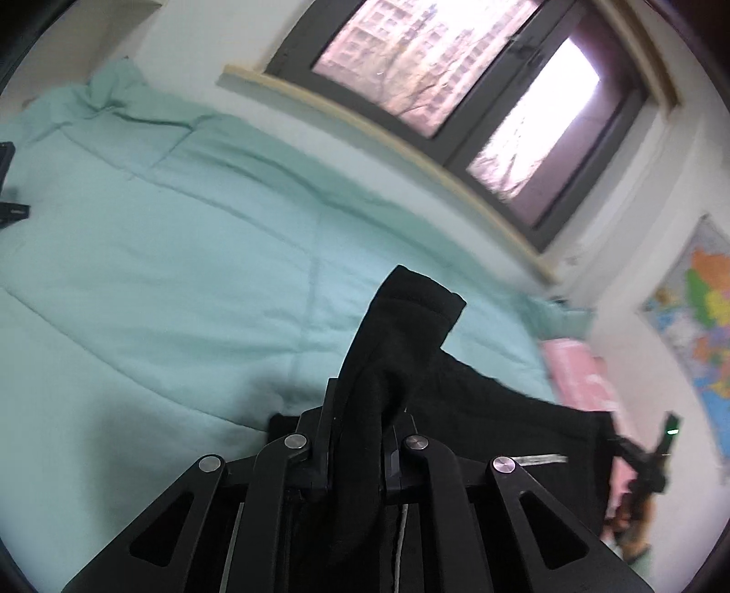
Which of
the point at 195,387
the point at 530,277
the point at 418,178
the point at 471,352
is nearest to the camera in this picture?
the point at 195,387

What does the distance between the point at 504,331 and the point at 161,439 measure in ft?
2.493

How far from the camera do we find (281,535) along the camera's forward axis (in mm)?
43

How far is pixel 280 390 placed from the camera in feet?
0.764

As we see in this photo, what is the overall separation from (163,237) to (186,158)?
250 mm

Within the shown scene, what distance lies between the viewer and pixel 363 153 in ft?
2.089

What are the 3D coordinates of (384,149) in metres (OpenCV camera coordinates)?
(0.062, -0.417, 0.634)

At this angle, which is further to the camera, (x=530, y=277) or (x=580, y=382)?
(x=530, y=277)

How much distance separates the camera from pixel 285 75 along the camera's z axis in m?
0.543

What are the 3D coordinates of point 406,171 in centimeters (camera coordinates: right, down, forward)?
(12.2, -37.2, 67.2)

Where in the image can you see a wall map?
[698, 333]

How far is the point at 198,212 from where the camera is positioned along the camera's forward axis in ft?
1.041

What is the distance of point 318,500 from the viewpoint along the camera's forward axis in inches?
2.50

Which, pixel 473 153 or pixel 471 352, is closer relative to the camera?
pixel 471 352

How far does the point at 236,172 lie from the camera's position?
1.428ft

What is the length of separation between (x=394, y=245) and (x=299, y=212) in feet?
0.746

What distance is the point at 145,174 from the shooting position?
0.294 m

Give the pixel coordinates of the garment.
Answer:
(402, 329)

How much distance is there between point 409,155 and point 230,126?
44.5 centimetres
